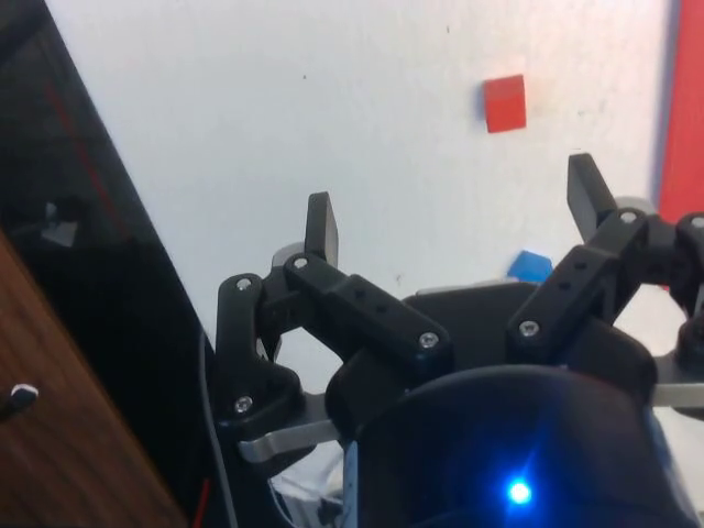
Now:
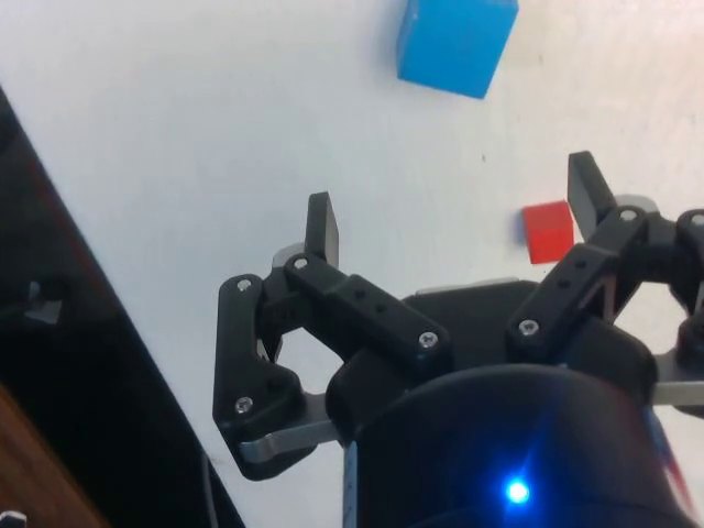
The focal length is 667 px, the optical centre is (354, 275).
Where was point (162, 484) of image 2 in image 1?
[169, 407]
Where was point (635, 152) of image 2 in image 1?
[584, 27]
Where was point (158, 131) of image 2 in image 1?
out of view
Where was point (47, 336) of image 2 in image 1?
[63, 256]
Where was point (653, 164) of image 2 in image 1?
[601, 40]
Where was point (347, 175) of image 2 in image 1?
[325, 43]
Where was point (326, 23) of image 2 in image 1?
out of view
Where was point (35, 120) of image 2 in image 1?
out of view
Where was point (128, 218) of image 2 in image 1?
[129, 81]
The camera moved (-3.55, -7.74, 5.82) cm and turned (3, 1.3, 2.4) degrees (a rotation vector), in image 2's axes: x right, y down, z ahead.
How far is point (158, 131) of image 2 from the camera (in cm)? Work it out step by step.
Same point in image 1: out of view, so can't triangulate
Estimated depth ≈ 43.8 cm
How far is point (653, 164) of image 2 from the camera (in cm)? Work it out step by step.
Same point in image 1: (601, 40)
Lens distortion: small
Without the rotation = (601, 40) rotated by (-3, -1.3, -2.4) degrees = (571, 71)
Shift in y = 71 - 164 = -93 px
Pixels from centre = 71 - 275 = -204 px
Depth = (focal length × move down - pixels from centre × move ahead) / shift = (667 × (-7.74) - (-204) × 5.82) / (-93) = (-5162.58 - (-1187.28)) / (-93) = -3975.3 / (-93) = 42.7 cm
